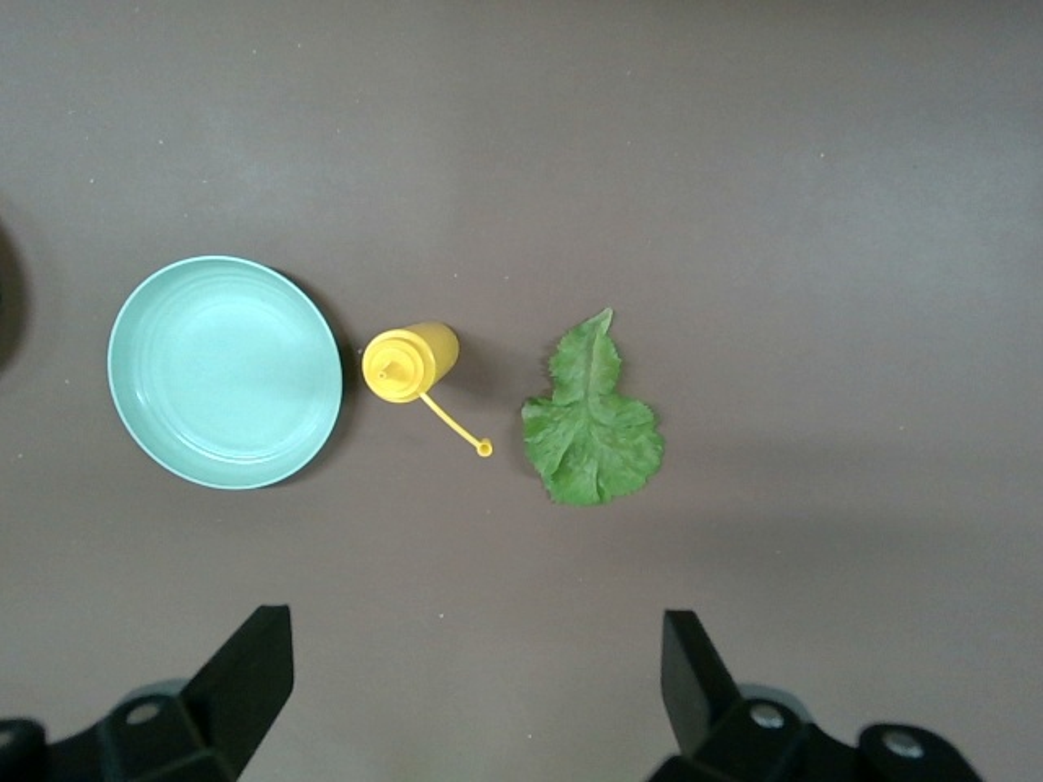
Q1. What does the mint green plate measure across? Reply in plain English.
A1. I'd estimate 199 mm.

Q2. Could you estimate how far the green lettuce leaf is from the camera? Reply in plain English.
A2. About 545 mm from the camera.

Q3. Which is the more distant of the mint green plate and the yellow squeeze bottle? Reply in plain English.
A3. The more distant is the mint green plate.

